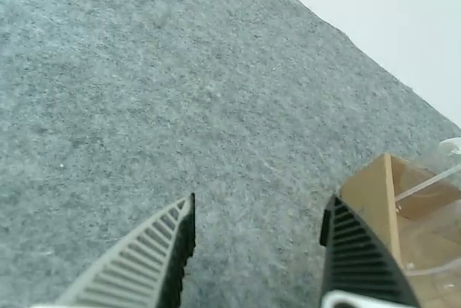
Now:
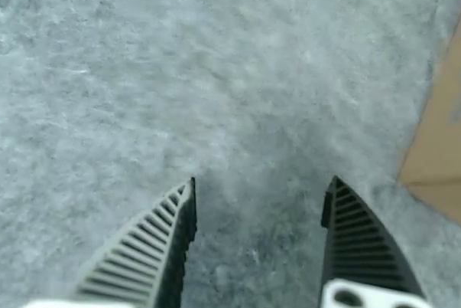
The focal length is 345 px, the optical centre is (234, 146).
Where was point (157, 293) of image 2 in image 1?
on the gripper
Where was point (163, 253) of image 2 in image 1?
on the gripper
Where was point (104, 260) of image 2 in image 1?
on the gripper
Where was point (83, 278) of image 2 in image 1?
on the gripper
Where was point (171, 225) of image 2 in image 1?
on the gripper
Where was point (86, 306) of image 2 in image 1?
on the gripper
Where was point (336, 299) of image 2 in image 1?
on the gripper
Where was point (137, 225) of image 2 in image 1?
on the gripper
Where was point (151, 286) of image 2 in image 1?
on the gripper
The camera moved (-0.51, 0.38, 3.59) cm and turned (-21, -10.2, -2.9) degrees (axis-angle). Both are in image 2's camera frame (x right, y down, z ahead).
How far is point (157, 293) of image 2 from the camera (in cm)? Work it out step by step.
Same point in image 1: it moves with the camera, so can't triangulate
Depth by eye ≈ 8.2 cm
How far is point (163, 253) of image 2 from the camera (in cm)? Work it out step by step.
Same point in image 1: it moves with the camera, so can't triangulate
Depth by eye ≈ 9.4 cm
